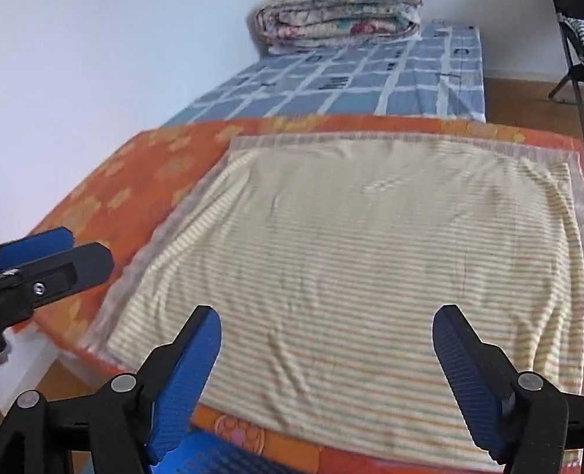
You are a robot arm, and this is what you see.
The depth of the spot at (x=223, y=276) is forty-four centimetres.
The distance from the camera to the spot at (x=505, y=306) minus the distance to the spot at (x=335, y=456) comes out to five centimetres.
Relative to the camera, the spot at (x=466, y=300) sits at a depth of thirty-three centimetres.
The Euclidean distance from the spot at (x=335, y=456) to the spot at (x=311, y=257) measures twenty-three centimetres.
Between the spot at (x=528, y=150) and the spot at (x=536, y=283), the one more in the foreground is the spot at (x=536, y=283).
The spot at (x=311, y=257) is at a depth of forty-three centimetres.
